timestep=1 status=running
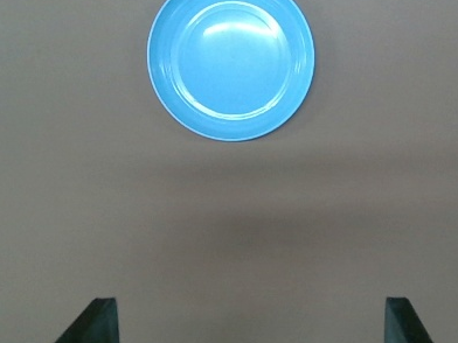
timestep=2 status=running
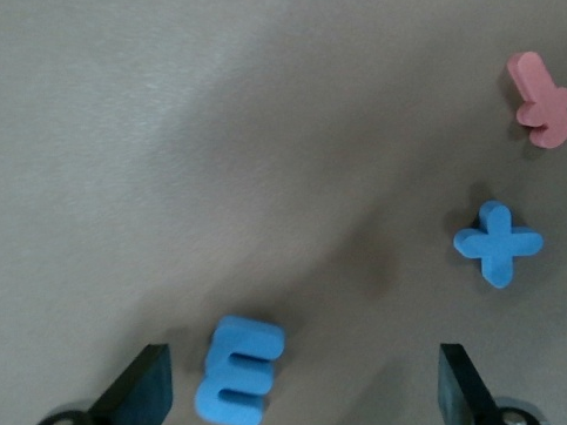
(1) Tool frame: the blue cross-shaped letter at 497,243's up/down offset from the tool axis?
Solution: Around 40 mm up, I think.
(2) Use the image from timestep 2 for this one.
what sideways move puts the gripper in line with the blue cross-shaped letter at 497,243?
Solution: I'd say 70 mm right.
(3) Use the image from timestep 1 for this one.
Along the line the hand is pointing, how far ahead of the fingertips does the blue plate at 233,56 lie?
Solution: Around 400 mm forward.
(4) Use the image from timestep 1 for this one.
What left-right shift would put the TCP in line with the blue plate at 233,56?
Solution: About 50 mm left.
